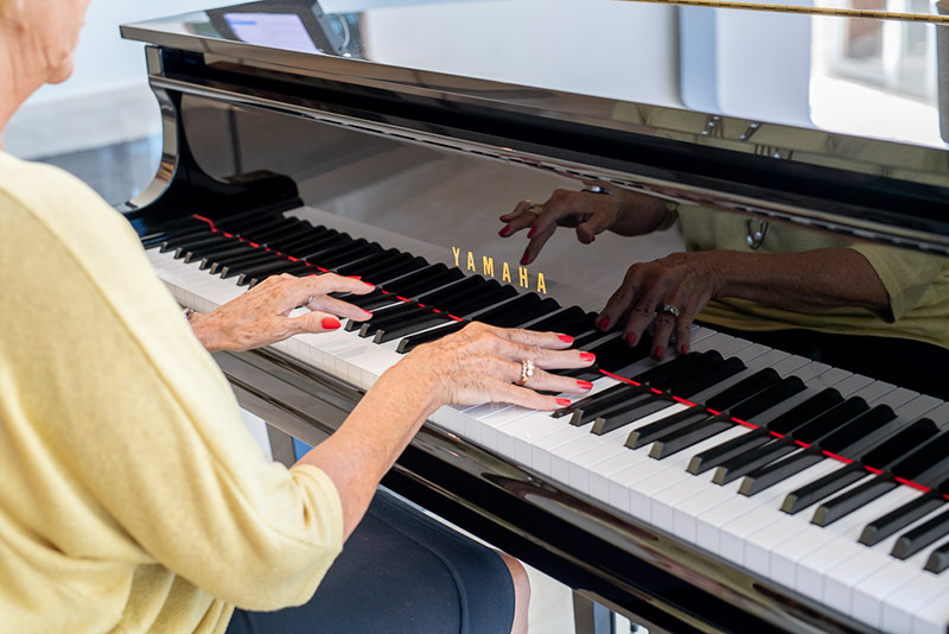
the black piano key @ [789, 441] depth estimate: 787 millimeters.
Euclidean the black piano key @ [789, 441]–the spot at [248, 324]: 327 millimeters.
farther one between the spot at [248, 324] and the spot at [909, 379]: The spot at [248, 324].
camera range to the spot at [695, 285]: 814 millimeters.
